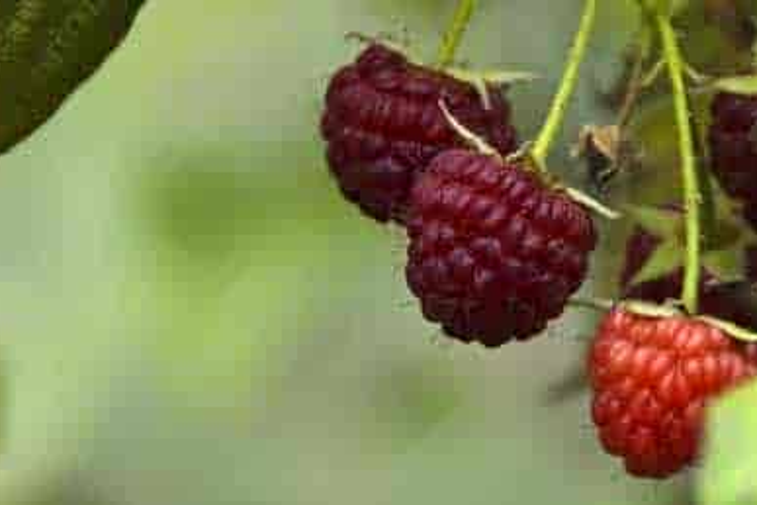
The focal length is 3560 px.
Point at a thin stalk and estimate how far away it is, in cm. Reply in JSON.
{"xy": [683, 155], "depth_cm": 32.2}
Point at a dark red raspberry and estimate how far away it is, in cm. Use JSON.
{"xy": [400, 126], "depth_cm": 33.9}
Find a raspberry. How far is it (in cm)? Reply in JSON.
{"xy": [493, 247], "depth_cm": 32.9}
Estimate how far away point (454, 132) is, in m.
0.343
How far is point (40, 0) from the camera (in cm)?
33.6
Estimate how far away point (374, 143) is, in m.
0.340
